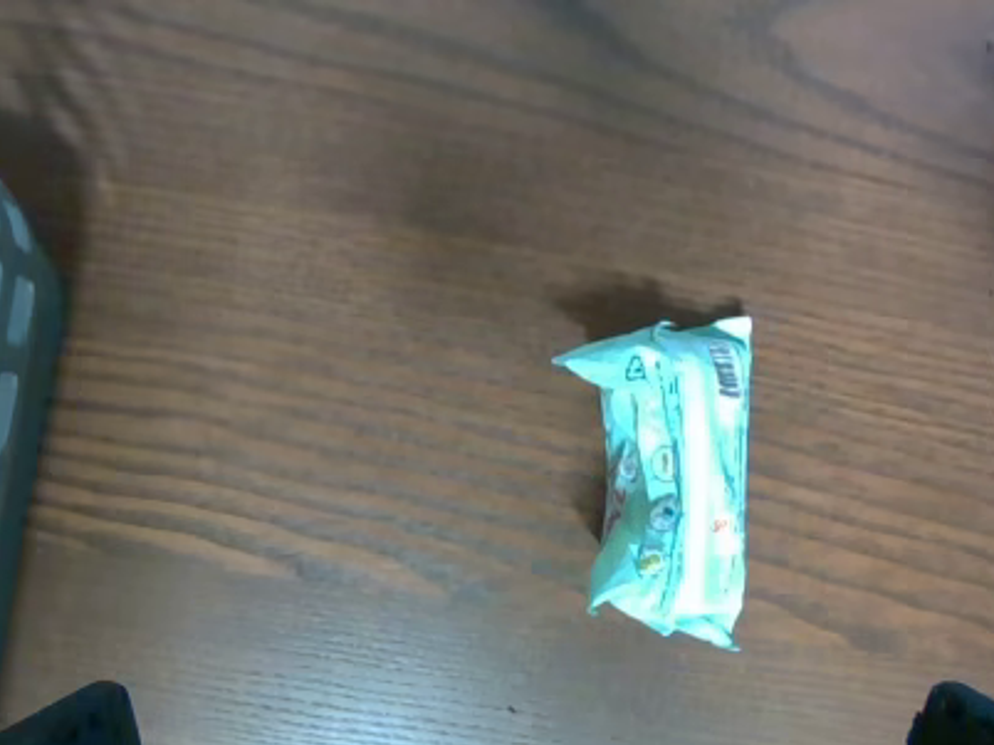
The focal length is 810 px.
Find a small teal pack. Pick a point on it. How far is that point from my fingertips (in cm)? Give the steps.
Where the fingertips would meet: pixel (510, 731), depth: about 9.5 cm
Small teal pack: pixel (668, 372), depth: about 28.1 cm
Ahead = object depth - fingertip depth = 28.1 - 9.5 = 18.6 cm
Right of the fingertips: about 5.3 cm
Down from the fingertips: about -6.0 cm
Total distance = sqrt(ahead^2 + right^2 + down^2) = sqrt(18.6^2 + 5.3^2 + (-6.0)^2) = 20.2 cm
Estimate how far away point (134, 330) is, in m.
0.31
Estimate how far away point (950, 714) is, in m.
0.09
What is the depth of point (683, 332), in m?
0.30
